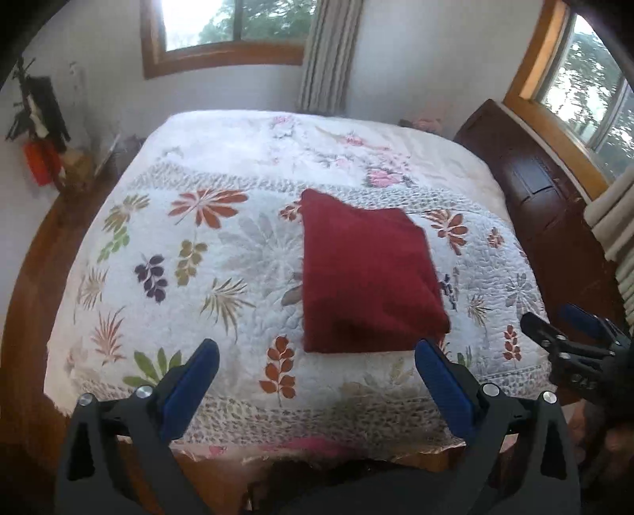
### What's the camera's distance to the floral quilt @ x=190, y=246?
The floral quilt @ x=190, y=246 is at a depth of 41.9 centimetres.

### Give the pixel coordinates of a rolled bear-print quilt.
This image doesn't seem to have a rolled bear-print quilt in it.

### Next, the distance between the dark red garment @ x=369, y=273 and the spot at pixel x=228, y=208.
The dark red garment @ x=369, y=273 and the spot at pixel x=228, y=208 sit about 31.3 centimetres from each other.

